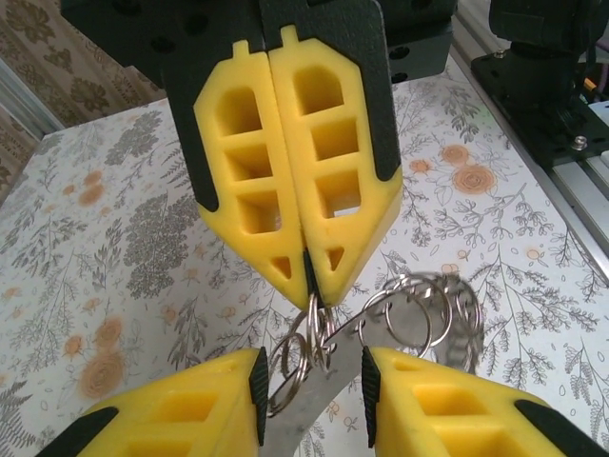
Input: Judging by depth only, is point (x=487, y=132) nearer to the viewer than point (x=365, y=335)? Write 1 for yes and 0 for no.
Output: 0
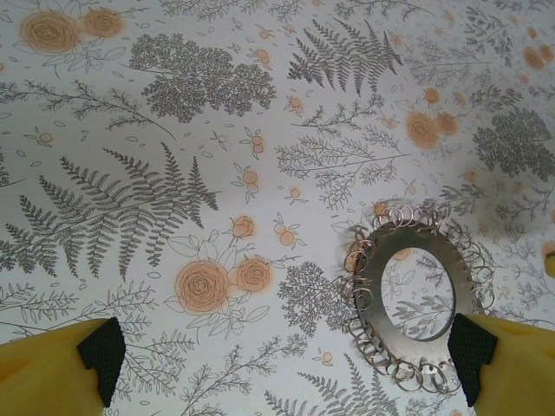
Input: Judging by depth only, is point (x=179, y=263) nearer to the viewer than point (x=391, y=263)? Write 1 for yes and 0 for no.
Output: 1
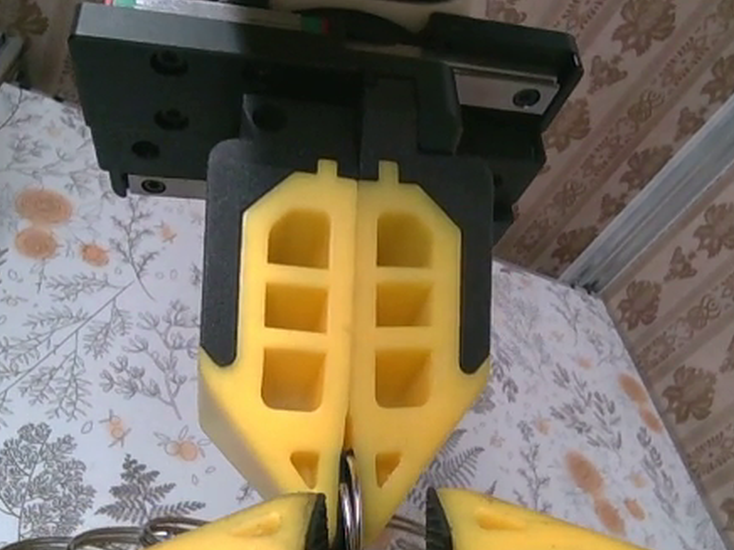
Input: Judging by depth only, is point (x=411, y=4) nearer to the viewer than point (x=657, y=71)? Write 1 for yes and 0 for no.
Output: 1
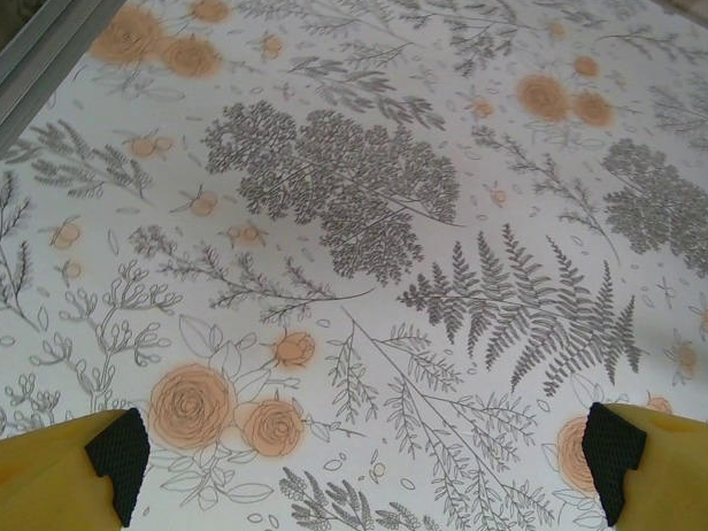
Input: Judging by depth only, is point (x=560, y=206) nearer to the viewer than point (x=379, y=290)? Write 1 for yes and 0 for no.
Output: 0
